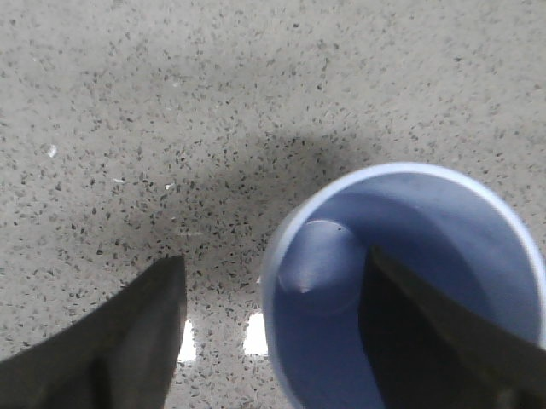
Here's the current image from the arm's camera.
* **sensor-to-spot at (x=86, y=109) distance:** 20.9 centimetres.
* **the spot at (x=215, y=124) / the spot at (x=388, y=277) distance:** 13.9 centimetres.
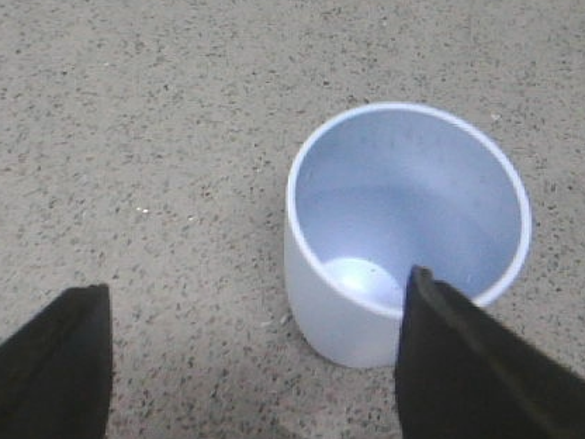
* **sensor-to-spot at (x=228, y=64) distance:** 37.5 centimetres.
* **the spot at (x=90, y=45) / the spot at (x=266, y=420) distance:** 21.9 centimetres.
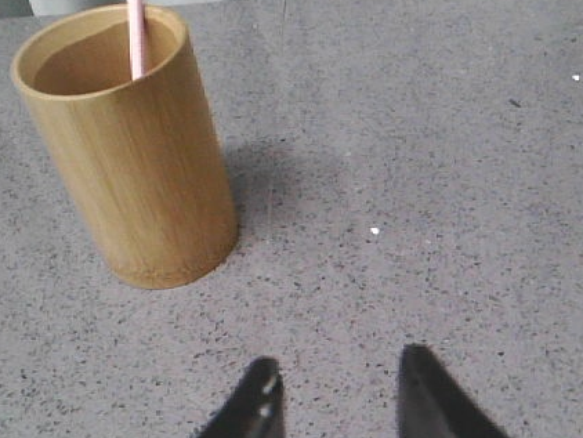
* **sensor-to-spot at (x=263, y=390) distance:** 10.0 centimetres.
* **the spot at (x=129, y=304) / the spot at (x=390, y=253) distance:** 14.5 centimetres.
